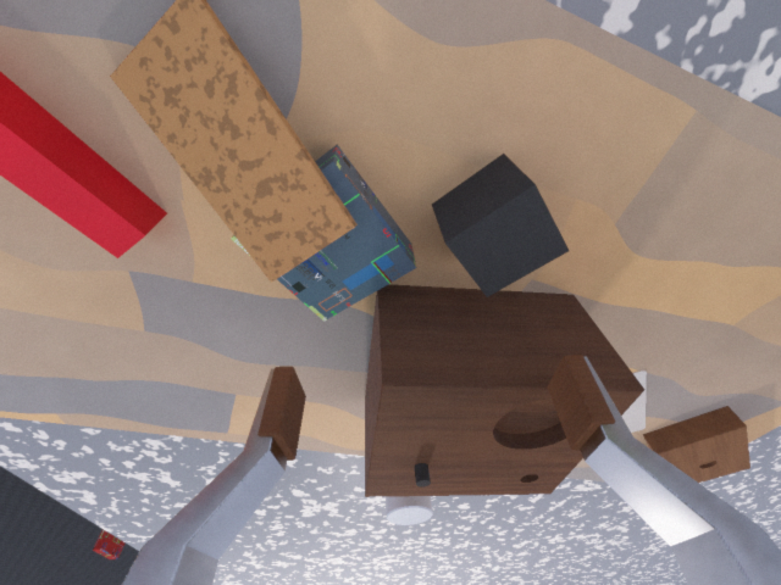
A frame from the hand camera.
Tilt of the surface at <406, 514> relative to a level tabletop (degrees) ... 0
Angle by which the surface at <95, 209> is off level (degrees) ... 0
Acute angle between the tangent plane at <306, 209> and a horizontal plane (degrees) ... 20
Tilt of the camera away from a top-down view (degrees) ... 38
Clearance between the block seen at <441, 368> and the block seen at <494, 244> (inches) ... 0.8
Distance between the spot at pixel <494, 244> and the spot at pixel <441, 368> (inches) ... 2.1
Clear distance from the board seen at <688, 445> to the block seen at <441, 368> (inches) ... 5.4
